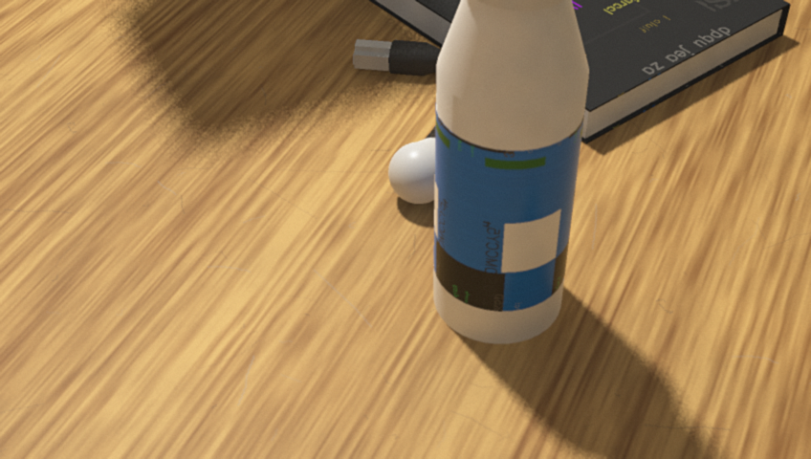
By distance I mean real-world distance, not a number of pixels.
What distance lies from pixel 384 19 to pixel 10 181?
177 millimetres

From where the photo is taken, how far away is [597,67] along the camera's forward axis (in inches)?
17.74

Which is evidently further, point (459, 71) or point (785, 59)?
point (785, 59)

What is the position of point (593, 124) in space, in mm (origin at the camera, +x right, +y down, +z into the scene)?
(72, -40, 440)

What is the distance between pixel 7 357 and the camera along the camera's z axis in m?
0.362

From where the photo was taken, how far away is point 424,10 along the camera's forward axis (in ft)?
1.611

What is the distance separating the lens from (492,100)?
303 millimetres

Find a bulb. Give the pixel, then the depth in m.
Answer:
(414, 170), 0.400 m

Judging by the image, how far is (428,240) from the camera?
401mm

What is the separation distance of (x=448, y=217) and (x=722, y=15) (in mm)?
201

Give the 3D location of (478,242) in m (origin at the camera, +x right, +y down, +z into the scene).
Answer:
(0.022, 0.004, 0.337)

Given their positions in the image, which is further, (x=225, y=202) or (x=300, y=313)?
(x=225, y=202)

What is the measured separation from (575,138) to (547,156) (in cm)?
1.1

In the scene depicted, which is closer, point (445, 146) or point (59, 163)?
point (445, 146)

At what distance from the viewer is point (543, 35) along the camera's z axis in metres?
0.296

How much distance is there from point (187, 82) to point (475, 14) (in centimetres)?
20.6

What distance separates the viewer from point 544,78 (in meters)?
0.301

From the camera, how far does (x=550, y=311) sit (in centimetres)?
36.5
